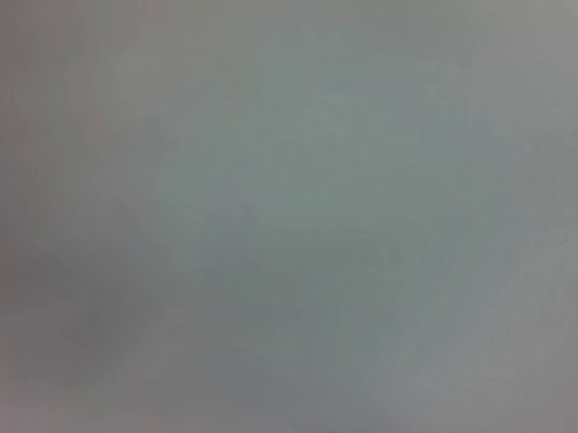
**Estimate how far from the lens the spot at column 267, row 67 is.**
Seen from the camera, the spot at column 267, row 67 lies at a depth of 0.210 m.

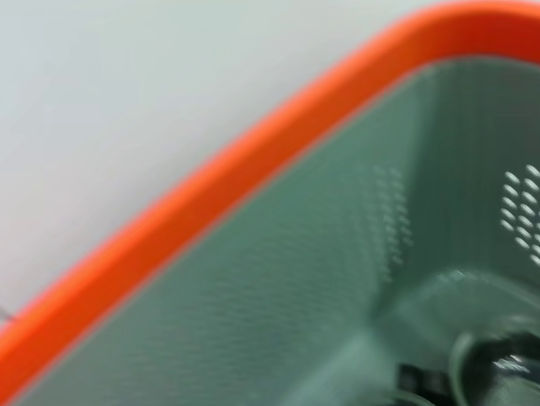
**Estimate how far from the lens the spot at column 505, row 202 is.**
Seen from the camera, the spot at column 505, row 202 lies at a depth of 0.304 m.

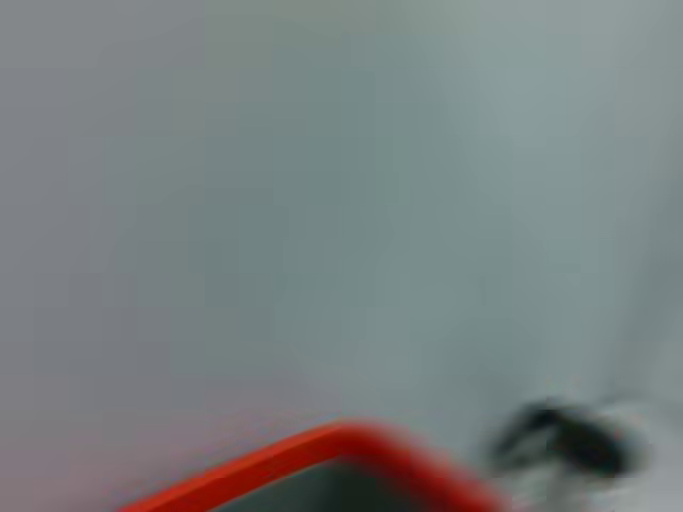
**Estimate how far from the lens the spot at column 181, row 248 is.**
Seen from the camera, the spot at column 181, row 248 lies at a depth of 0.379 m.

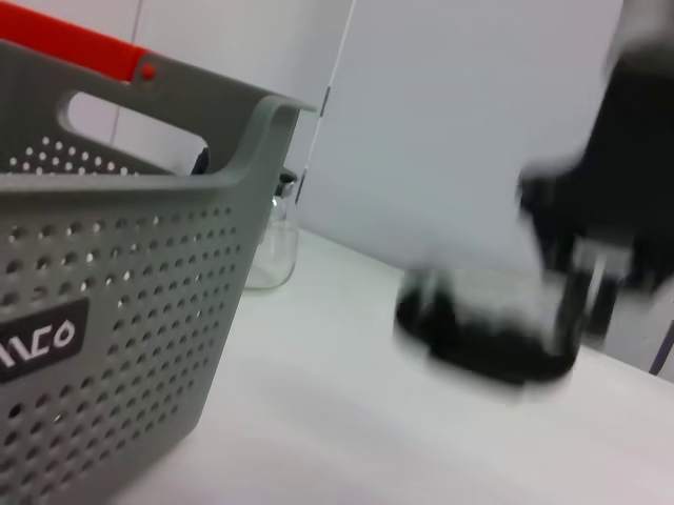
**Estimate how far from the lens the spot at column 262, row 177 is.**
Seen from the camera, the spot at column 262, row 177 lies at a depth of 0.296 m.

